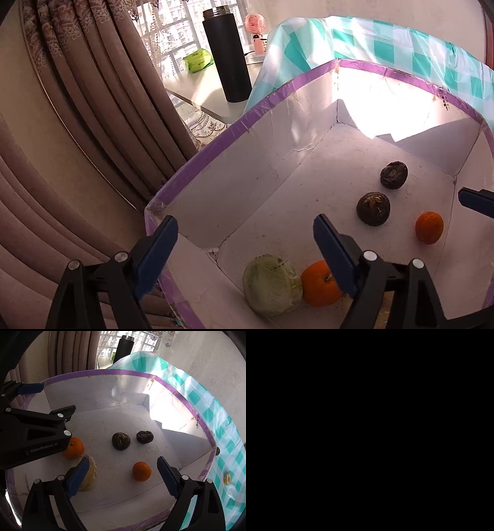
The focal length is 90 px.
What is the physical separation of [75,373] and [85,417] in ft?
0.390

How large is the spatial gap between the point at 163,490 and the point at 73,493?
136 mm

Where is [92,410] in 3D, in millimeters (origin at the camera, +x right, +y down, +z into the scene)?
(-90, -63, 252)

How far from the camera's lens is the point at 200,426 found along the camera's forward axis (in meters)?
0.157

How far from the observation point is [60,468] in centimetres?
14.8

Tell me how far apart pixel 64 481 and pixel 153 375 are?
11.44 inches

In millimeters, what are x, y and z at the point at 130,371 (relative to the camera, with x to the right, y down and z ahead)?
(16, -154, 203)

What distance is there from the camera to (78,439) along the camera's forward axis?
164 mm

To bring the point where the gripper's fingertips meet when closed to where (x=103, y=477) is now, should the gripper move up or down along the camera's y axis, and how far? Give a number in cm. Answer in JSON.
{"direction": "down", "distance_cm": 4.7}

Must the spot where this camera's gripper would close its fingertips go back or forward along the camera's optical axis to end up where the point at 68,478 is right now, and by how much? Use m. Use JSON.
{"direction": "back", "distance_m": 0.063}

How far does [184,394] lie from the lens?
1.112 feet

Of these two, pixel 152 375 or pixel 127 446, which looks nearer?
pixel 127 446

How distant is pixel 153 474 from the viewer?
0.185m

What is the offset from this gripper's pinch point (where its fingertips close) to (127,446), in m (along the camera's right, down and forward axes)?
(0.006, -0.010, 0.066)

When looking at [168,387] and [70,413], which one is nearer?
[70,413]

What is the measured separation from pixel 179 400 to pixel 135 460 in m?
0.179

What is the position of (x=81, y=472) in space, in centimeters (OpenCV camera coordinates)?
(-4.4, 4.1, 8.6)

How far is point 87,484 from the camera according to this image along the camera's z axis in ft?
0.377

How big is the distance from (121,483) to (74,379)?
0.239 m

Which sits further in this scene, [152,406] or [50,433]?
[152,406]

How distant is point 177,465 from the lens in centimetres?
20.5

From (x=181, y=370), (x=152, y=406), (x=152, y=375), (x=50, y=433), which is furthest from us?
(x=181, y=370)

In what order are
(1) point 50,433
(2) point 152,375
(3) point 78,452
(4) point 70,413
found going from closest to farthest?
(1) point 50,433, (4) point 70,413, (3) point 78,452, (2) point 152,375

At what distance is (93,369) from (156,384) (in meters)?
0.589

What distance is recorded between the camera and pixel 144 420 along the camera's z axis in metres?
0.272

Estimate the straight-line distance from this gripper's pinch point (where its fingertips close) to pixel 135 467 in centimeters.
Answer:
4.4

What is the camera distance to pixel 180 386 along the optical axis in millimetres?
339
